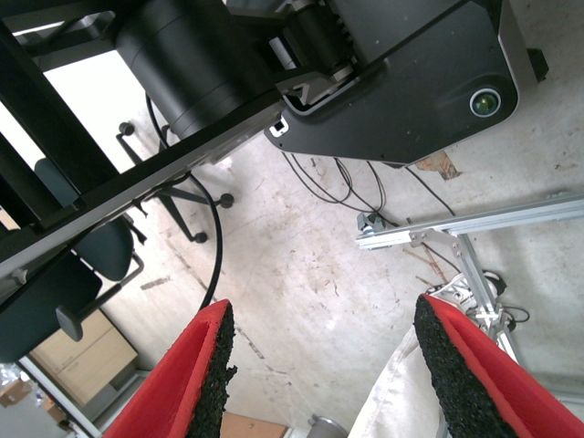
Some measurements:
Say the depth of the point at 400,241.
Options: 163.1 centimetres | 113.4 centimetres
113.4 centimetres
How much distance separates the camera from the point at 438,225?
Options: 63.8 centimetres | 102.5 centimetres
102.5 centimetres
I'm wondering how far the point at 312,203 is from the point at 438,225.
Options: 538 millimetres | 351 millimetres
538 millimetres
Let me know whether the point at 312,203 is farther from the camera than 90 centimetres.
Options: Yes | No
Yes
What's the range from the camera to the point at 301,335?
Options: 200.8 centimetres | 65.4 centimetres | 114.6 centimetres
200.8 centimetres
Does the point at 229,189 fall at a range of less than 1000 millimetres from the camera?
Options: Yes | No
No
